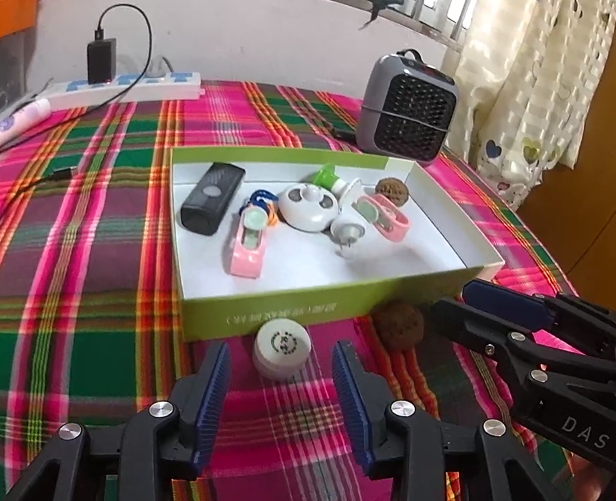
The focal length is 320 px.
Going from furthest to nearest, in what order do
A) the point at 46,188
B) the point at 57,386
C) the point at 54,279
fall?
the point at 46,188 > the point at 54,279 > the point at 57,386

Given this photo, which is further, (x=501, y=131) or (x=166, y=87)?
(x=501, y=131)

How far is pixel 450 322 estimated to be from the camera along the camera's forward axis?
0.137 meters

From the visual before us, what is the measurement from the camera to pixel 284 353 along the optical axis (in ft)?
0.464

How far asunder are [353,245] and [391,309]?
0.233ft

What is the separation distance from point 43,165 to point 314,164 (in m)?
0.265

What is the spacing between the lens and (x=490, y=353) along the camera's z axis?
11.3 centimetres

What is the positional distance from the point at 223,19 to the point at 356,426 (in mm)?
635

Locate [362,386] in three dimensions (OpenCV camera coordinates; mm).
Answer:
(17, 41, 88)

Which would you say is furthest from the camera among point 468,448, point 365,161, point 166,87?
point 166,87

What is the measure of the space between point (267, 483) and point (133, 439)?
0.080 m

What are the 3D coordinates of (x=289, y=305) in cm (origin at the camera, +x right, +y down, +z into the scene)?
(-0.9, 2.7, 15.1)

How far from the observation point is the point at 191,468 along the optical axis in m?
0.060

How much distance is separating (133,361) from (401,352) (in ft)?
0.501

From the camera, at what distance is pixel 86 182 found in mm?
214

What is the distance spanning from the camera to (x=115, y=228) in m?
0.189

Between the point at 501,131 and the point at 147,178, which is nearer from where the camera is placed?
the point at 147,178

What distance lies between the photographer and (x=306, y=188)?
235mm

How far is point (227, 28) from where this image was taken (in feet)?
1.549

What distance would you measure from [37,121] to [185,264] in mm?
328

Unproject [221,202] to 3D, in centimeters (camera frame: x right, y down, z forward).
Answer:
(-5.6, -3.2, 19.8)

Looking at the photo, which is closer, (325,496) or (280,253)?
(325,496)

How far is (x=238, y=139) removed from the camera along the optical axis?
0.320 m
